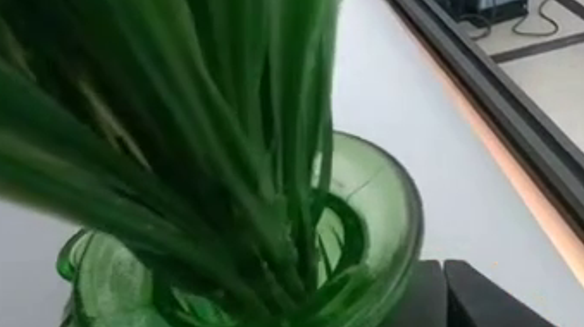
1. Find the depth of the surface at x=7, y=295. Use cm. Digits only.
28.7
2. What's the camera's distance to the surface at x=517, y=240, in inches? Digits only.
9.6
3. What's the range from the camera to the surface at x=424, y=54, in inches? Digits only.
15.5
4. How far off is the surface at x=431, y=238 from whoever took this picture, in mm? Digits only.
257
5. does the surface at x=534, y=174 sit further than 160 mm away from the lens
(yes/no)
Yes
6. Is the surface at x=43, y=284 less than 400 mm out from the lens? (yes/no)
Yes
